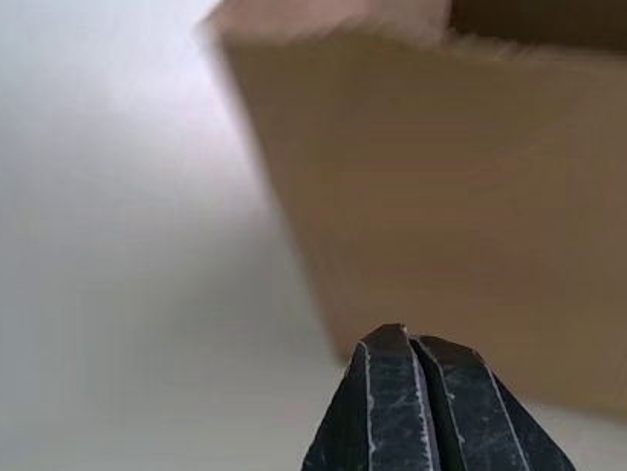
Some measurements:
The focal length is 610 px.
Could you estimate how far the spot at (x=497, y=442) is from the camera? About 61 mm.
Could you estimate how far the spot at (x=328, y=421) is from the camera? About 69 mm.
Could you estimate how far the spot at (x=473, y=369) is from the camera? About 72 mm.
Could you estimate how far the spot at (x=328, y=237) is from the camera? About 116 mm.
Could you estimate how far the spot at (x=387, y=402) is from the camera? About 66 mm.
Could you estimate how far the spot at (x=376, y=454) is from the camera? About 59 mm.
